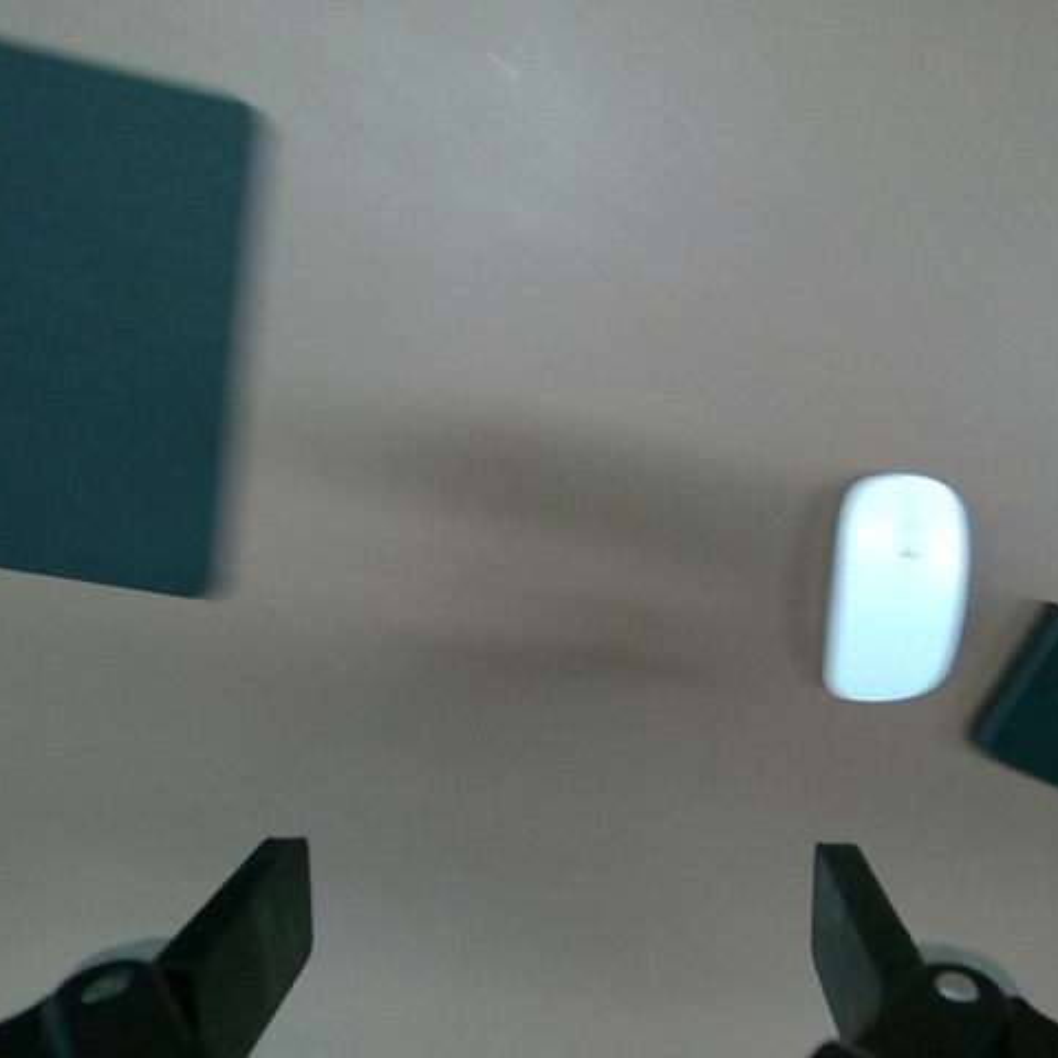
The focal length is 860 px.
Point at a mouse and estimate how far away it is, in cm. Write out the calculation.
Pixel: (898, 605)
Opposite edges: (887, 699), (909, 475)
Size in pixels = √((909 − 887)² + (699 − 475)²) = 225 px
True size ≈ 11.2 cm
Depth = focal length × true size / size in pixels = 860 × 11.2 / 225 = 42.8 cm
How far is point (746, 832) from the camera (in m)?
0.45
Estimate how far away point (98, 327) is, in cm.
34.7
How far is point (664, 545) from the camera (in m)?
0.40
